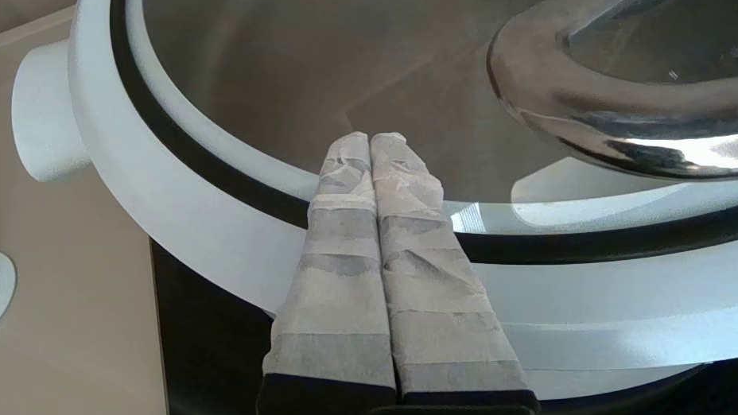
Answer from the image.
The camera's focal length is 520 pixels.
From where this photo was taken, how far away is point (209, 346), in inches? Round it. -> 10 inches
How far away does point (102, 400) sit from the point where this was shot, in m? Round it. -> 0.24 metres
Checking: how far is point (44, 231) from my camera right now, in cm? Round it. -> 29 centimetres
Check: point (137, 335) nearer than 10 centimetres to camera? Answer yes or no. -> no
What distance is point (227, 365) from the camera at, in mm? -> 239 millimetres
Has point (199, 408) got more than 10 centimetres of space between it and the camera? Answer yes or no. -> yes
